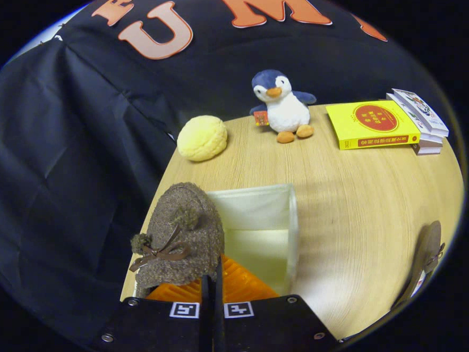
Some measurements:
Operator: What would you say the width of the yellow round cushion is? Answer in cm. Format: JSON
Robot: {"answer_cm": 14.3}
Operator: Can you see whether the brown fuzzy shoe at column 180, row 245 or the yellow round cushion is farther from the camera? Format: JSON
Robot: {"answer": "yellow round cushion"}
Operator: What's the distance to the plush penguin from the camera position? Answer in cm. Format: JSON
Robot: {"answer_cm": 35.7}
